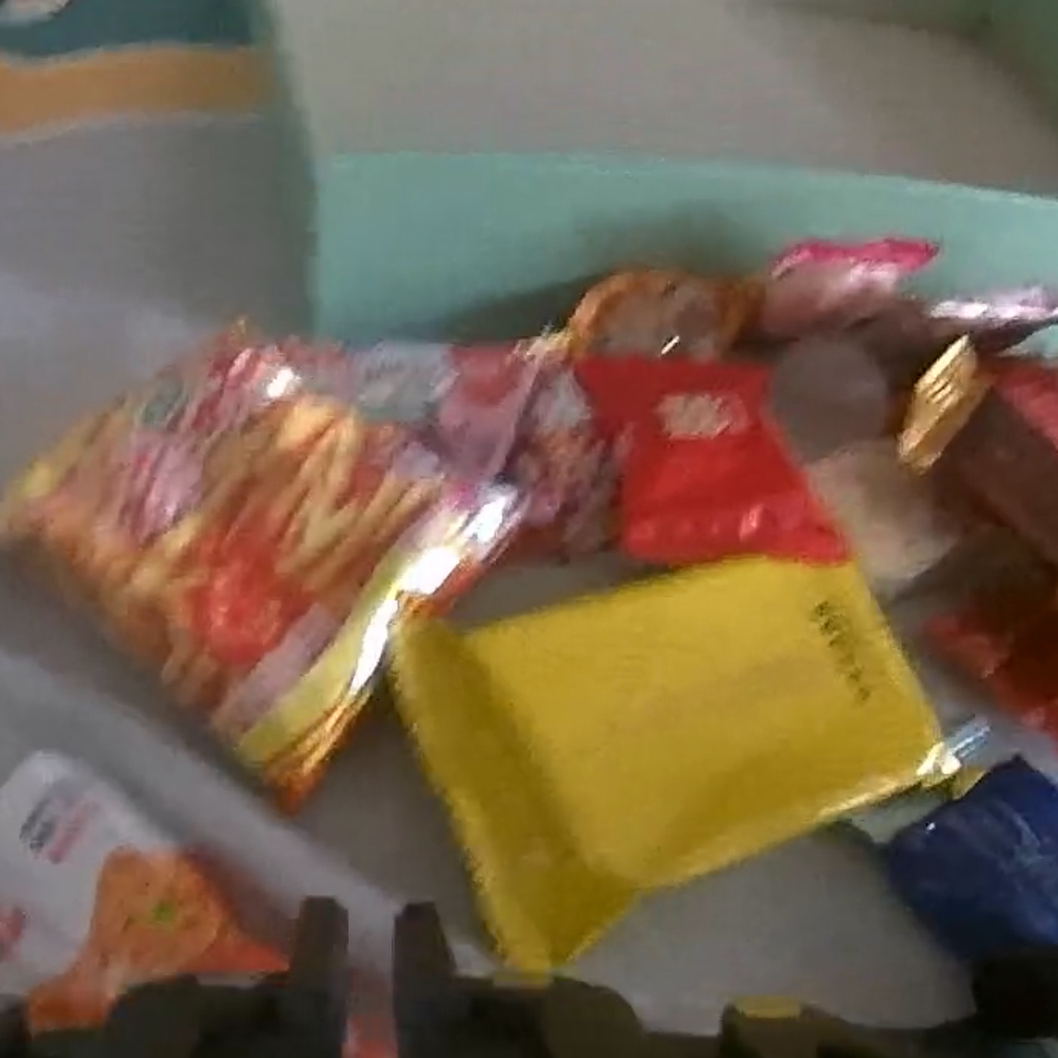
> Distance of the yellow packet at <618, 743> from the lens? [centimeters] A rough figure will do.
The yellow packet at <618, 743> sits about 21 cm away.
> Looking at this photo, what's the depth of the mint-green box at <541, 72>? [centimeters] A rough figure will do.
38 cm or so.
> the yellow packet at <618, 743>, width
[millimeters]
I'd estimate 58 mm.
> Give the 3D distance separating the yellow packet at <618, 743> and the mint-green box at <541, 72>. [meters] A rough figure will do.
Roughly 0.29 m.
